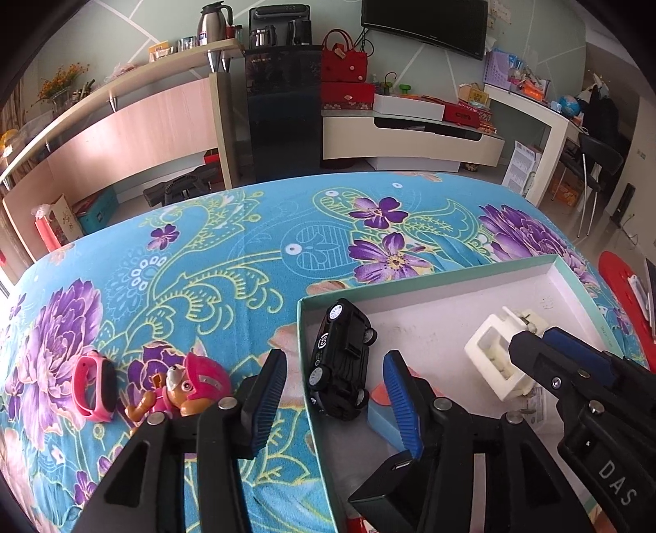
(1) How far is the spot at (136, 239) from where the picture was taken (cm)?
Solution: 23.3 centimeters
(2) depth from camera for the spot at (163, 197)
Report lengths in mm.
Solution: 898 millimeters
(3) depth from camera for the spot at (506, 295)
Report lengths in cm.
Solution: 19.6 centimeters
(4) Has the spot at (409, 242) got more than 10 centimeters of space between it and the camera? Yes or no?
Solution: Yes
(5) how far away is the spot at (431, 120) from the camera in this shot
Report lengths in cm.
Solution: 110.7 centimeters
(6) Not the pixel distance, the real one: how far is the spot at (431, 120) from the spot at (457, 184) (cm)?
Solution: 117.4 centimeters
